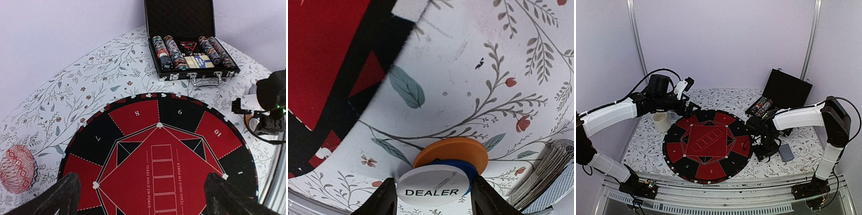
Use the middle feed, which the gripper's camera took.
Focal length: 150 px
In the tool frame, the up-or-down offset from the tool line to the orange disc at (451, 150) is 3 cm up.
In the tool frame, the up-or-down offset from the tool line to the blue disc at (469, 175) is 1 cm up.
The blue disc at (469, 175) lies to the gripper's right.
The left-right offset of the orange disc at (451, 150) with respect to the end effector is 1 cm to the right.
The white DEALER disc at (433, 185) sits 1 cm from the gripper's fingertips.
